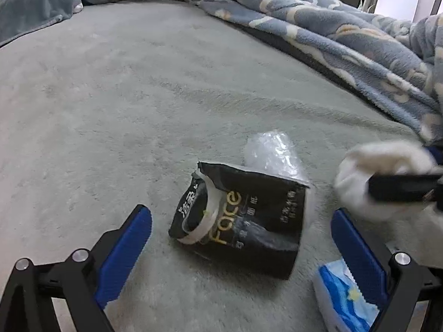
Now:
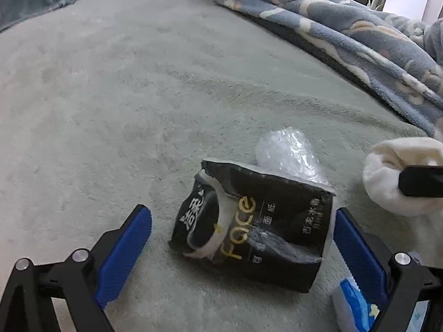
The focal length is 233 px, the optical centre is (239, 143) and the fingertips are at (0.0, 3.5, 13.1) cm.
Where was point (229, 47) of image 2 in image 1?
[219, 58]
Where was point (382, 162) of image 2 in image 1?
[355, 167]
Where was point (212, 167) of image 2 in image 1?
[206, 167]
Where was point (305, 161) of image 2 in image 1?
[288, 161]
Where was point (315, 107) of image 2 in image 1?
[299, 111]
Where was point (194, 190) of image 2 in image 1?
[191, 184]
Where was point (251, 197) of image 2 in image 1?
[238, 192]
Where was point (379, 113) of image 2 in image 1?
[364, 113]
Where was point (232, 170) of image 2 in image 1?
[221, 170]
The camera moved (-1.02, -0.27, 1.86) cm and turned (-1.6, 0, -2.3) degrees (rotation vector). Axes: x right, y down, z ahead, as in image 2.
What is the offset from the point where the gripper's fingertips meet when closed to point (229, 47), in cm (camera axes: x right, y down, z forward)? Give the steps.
In image 1: (219, 58)
Lens distortion: small
Corrected for the turn = (219, 58) rotated by (1.6, 0, 2.3) degrees = (222, 50)
Disparity in x = 222 − 229 = -7 px, too small to triangulate
Depth by eye ≈ 30.9 cm
Right of the camera ≈ -1.5 cm
Down from the camera ≈ -13.4 cm
Offset = (right, down, depth) − fingertips = (-1.5, -13.4, 30.9) − (0.0, 3.5, 13.1) = (-1.5, -16.9, 17.8) cm
Between the fingers? no
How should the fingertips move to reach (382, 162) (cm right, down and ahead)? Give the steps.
In image 1: (355, 167)
Lens distortion: too large to triangulate
Depth by eye ≈ 13.3 cm
Right of the camera ≈ 9.5 cm
Down from the camera ≈ 1.3 cm
Offset = (right, down, depth) − fingertips = (9.5, 1.3, 13.3) − (0.0, 3.5, 13.1) = (9.5, -2.2, 0.2) cm
Between the fingers? no
